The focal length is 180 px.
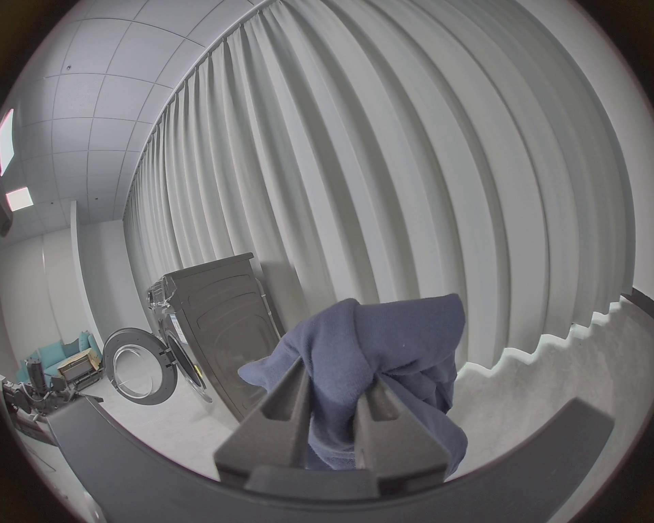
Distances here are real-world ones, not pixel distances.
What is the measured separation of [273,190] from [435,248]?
75.6cm

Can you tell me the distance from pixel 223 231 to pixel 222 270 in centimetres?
56.7

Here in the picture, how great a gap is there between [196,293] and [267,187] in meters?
0.640

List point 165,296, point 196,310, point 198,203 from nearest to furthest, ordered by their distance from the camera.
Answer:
point 165,296 → point 196,310 → point 198,203

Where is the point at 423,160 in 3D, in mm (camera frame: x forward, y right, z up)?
(545, 352, 371)

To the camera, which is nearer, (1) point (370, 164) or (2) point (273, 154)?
(1) point (370, 164)

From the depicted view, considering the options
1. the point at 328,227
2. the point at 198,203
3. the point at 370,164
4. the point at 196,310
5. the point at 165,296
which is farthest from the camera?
the point at 198,203

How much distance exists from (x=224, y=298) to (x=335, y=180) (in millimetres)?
659

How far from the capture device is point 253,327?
0.709 m

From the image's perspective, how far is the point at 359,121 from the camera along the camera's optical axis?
24.11 inches

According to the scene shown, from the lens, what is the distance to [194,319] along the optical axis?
0.496 meters

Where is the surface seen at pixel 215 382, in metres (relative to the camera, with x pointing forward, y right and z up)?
(0.485, -0.400, -0.432)

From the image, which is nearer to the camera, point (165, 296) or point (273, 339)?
point (165, 296)

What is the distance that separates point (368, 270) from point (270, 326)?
524 millimetres

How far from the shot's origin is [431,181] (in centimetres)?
55.5

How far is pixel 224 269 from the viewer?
0.653 m

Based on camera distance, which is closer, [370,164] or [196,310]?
[196,310]

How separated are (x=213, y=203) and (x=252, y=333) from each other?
35.71 inches

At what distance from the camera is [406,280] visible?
26.80 inches

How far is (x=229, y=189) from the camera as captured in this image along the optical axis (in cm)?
95.5

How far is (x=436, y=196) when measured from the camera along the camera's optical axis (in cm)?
56.2

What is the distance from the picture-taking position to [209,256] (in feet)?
3.736

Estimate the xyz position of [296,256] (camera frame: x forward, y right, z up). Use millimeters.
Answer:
(825, -148, 21)
